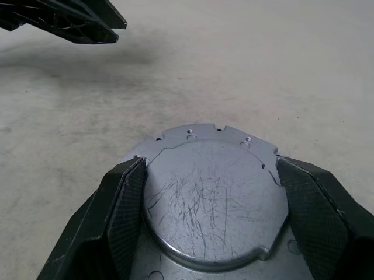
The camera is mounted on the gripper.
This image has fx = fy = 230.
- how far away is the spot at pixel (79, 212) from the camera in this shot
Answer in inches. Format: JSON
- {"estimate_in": 2.6}
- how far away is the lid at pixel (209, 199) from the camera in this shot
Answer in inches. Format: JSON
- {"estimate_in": 3.5}
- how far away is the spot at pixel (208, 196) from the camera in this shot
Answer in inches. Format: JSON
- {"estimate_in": 3.6}
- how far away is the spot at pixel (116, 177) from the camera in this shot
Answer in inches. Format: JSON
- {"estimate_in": 3.1}
